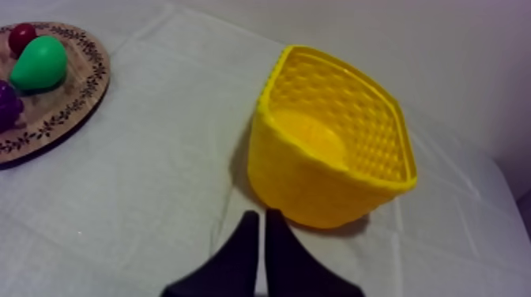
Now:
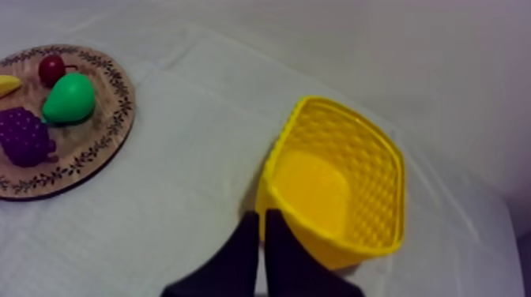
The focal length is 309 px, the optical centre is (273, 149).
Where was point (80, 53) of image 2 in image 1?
[52, 28]
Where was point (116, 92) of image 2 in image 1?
[90, 60]
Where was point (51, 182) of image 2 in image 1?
[17, 148]
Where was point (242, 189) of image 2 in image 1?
[231, 147]
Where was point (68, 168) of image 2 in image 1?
[36, 132]
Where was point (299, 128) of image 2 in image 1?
[286, 83]
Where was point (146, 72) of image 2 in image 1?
[120, 43]
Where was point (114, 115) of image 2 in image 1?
[87, 80]
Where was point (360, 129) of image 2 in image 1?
[350, 80]
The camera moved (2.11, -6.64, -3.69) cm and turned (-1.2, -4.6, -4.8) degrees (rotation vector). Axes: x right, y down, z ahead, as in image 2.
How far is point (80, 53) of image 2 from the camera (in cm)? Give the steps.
Same point in image 1: (52, 28)
Lens distortion: too large to triangulate
Depth by eye ≈ 42.5 cm
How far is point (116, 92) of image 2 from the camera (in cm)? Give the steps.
Same point in image 1: (90, 60)
Lens distortion: too large to triangulate
Depth by eye ≈ 40.7 cm
